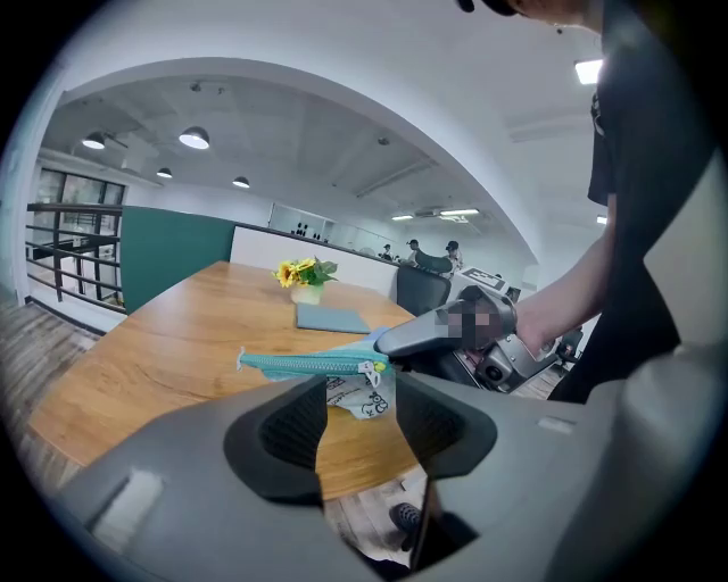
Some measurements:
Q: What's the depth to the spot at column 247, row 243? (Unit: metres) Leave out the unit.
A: 0.818
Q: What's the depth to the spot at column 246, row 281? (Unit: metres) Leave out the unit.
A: 0.615
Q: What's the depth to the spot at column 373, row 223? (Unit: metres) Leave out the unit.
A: 5.217
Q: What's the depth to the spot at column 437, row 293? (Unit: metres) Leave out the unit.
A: 1.330
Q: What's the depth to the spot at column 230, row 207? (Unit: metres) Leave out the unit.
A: 4.127
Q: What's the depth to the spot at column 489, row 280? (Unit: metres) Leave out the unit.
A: 0.187
